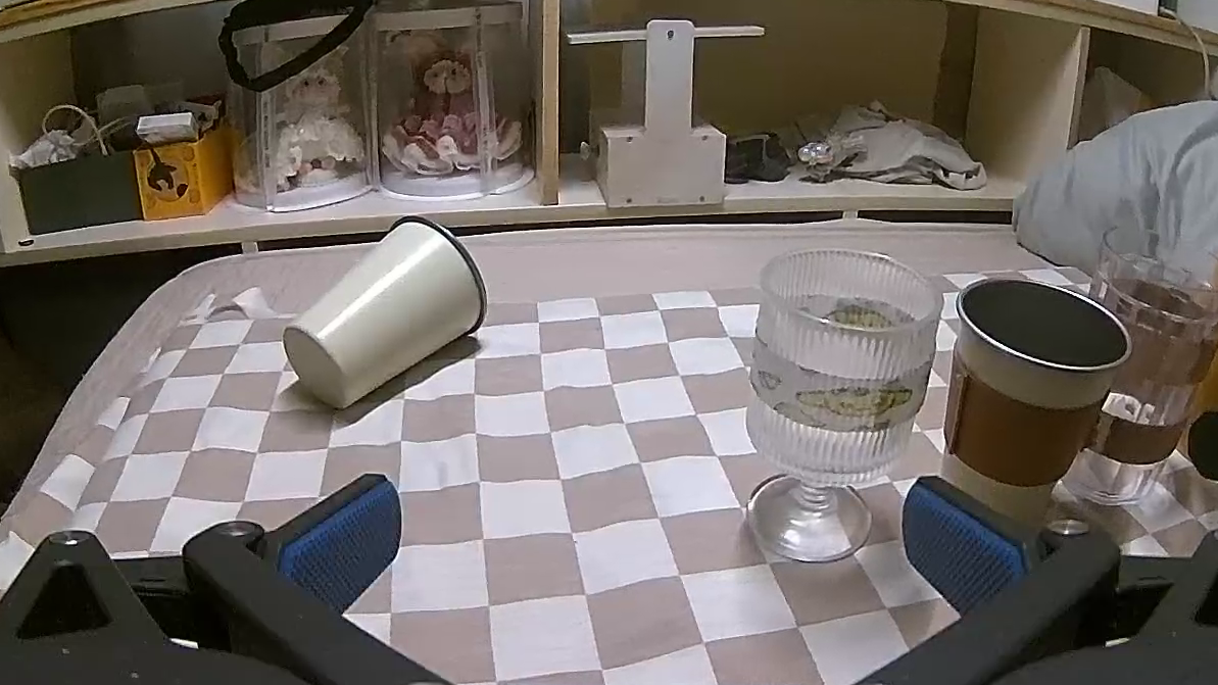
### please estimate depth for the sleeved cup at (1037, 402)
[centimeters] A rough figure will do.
Around 28 cm

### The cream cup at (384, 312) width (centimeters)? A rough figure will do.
Around 7 cm

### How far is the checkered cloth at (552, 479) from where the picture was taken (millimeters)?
Around 361 mm

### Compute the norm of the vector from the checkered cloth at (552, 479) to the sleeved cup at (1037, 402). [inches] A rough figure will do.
Around 9 in

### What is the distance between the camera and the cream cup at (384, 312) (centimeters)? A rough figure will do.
Around 40 cm

